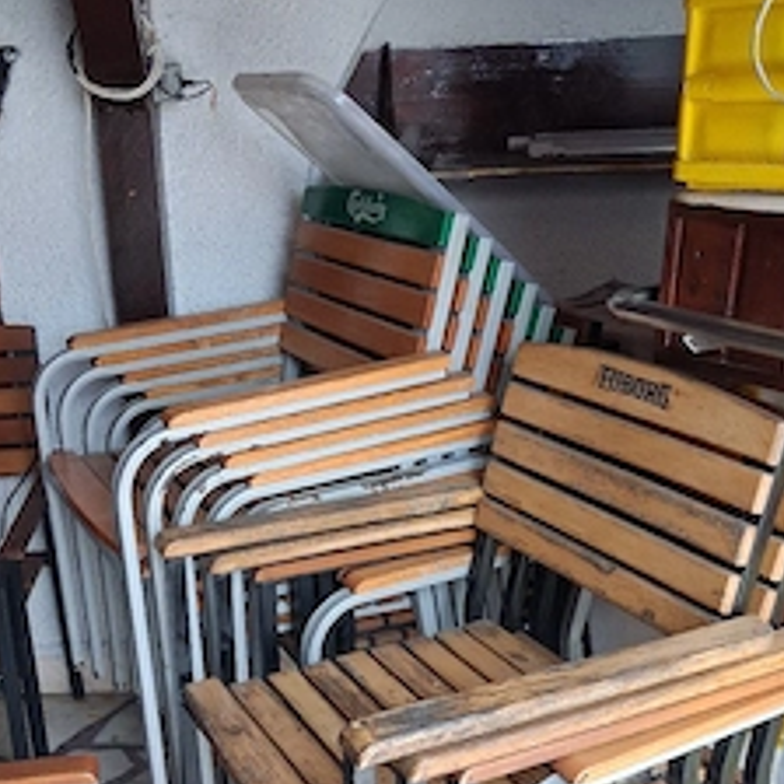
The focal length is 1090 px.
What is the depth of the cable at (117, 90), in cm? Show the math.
Endpoints: (69, 64), (164, 64)
Physical size ≈ 18.4 cm
Apparent size = 164 - 69 = 95 px
Distance from the camera = focal length * physical size / apparent size = 1090 * 18.4 / 95 = 211.1 cm
